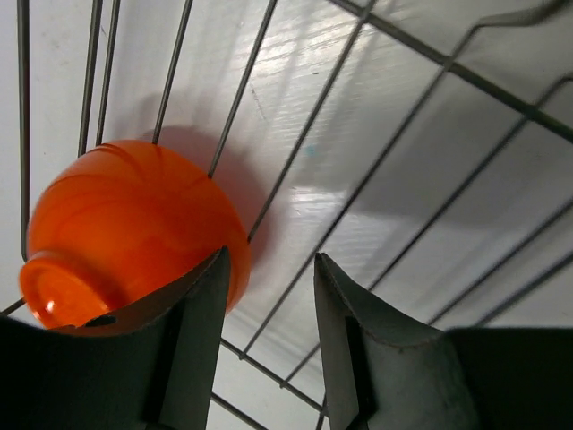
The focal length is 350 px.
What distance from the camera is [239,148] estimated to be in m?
0.175

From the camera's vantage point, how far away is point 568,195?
0.134m

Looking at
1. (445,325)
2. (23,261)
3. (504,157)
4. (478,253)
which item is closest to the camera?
(504,157)

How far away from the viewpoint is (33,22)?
185 mm

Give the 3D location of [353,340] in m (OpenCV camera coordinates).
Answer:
(0.013, 0.024, 0.069)

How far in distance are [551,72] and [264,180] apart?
122mm

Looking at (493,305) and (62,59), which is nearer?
(493,305)

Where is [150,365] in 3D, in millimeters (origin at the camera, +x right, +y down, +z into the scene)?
(-25, 28, 64)

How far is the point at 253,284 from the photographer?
213 millimetres

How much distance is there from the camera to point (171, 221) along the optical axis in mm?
143

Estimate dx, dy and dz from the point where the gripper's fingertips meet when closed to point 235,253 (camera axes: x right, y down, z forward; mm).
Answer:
(-18, 0, 21)

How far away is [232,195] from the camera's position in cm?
19.1

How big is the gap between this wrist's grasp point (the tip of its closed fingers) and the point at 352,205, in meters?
0.048

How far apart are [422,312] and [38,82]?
252mm

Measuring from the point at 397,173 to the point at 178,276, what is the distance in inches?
4.04

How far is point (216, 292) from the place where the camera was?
0.401 feet

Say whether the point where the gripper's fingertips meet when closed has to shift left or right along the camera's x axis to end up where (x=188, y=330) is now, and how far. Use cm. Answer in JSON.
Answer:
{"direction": "left", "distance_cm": 1.9}

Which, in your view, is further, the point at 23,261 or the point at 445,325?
the point at 23,261

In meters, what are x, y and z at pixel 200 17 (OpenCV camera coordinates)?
(-0.037, -0.087, 0.152)

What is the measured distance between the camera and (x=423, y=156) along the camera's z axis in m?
0.146

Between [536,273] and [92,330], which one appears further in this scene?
[536,273]

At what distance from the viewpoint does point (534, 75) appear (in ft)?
0.390

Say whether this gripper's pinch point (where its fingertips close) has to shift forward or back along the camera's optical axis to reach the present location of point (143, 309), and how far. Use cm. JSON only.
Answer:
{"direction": "back", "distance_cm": 6.5}

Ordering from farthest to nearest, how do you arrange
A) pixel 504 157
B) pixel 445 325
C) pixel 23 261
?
pixel 23 261 → pixel 445 325 → pixel 504 157

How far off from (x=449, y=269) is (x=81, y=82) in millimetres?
217

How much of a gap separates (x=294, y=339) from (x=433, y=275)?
10.0 centimetres
